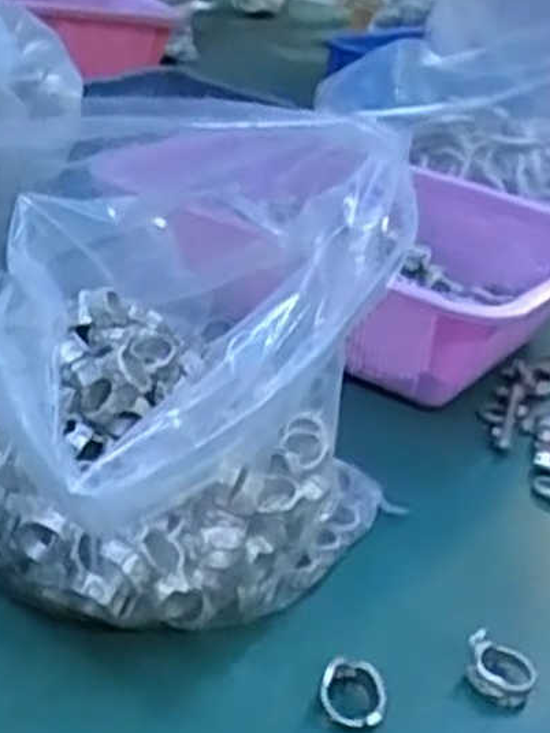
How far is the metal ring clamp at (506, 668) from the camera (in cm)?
42.7
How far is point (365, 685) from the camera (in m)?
0.395
